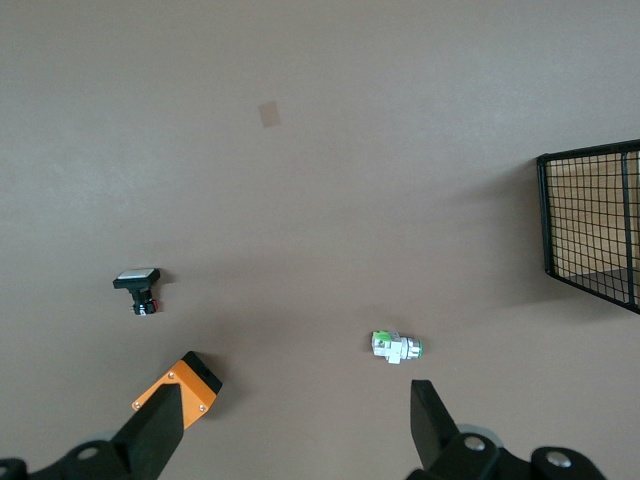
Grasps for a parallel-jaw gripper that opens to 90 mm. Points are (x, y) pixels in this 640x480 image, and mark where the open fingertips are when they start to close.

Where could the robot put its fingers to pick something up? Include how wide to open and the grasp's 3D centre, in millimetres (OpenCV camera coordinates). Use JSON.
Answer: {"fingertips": [[386, 362], [401, 323]], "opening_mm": 61, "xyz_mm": [97, 135, 529]}

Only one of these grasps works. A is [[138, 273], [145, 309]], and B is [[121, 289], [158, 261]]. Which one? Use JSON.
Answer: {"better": "B", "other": "slips"}

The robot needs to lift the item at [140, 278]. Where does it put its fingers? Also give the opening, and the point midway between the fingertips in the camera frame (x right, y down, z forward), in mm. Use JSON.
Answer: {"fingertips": [[143, 261], [146, 319]], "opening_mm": 83, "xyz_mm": [-246, 64, 534]}

